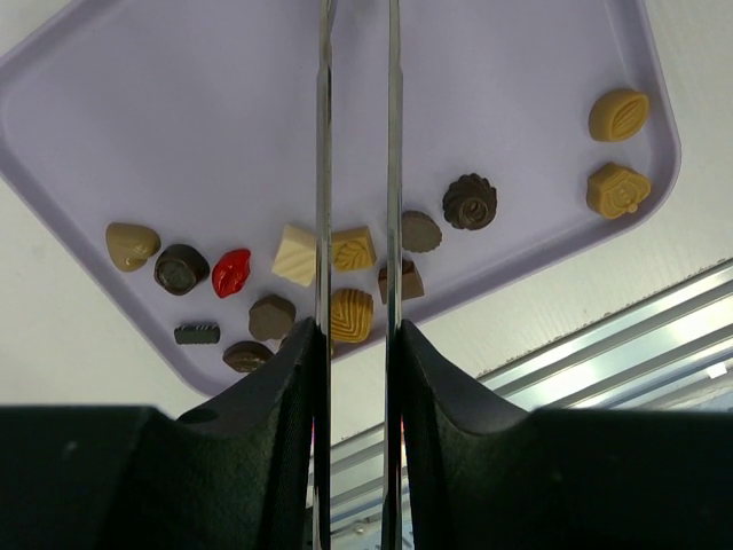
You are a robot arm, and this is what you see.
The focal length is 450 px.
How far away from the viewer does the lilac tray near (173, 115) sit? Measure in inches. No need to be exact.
9 in
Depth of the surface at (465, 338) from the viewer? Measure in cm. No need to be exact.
28 cm
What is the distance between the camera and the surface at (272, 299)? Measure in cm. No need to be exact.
26 cm
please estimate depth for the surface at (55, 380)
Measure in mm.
306 mm
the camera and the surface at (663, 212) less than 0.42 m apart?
yep
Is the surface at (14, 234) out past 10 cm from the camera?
yep
